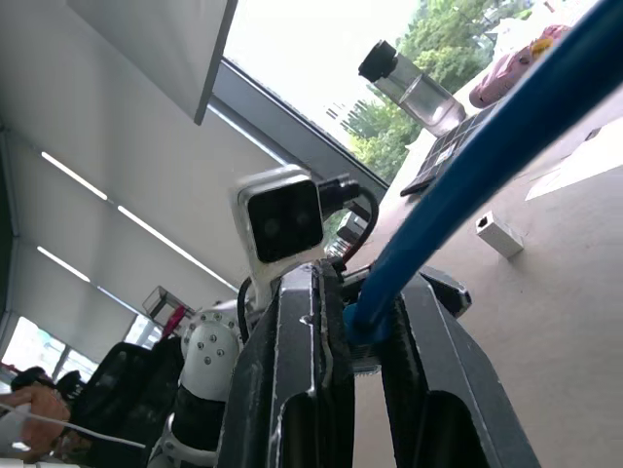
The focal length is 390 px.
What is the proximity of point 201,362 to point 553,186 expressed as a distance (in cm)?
31.4

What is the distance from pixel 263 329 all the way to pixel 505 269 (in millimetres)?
280

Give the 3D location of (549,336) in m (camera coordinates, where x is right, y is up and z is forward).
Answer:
(0.138, -0.059, 0.216)

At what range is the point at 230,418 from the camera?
0.191 feet

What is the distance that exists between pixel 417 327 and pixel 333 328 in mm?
15

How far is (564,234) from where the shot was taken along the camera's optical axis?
0.865 ft

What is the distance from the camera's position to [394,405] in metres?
0.066

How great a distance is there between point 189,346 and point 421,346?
258 millimetres

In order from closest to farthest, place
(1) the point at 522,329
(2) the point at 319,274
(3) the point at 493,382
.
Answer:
(3) the point at 493,382, (2) the point at 319,274, (1) the point at 522,329

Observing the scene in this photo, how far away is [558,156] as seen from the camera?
336mm

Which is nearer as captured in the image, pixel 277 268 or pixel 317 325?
pixel 317 325

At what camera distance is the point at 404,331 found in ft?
0.223

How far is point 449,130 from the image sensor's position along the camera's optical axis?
66.6 centimetres

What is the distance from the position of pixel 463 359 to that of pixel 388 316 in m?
0.015

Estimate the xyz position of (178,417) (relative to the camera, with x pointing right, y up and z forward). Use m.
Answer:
(-0.096, -0.138, 0.286)

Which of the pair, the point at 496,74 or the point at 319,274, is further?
the point at 496,74

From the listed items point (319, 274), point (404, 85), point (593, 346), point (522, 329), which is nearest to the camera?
point (319, 274)

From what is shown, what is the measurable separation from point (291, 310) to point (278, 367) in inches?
0.47

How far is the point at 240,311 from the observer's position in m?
0.263

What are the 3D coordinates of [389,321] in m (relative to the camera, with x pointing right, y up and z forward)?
(0.016, -0.017, 0.073)

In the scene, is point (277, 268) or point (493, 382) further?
point (277, 268)

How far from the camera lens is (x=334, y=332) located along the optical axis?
67mm

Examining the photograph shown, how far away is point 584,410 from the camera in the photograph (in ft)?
0.566
